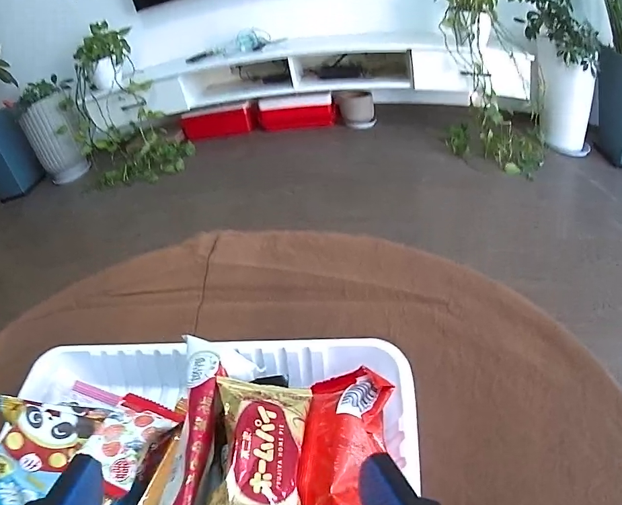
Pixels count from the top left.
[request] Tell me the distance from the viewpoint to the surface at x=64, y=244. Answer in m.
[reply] about 1.51m
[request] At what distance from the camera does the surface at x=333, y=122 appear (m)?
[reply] about 2.00m
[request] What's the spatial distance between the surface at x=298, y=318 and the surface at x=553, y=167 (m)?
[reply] about 1.73m
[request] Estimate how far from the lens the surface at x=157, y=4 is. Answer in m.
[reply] about 1.70m
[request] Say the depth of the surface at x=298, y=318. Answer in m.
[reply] about 0.32m
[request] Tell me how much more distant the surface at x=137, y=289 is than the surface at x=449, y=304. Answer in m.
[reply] about 0.05m
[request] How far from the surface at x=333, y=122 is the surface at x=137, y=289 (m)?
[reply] about 1.79m
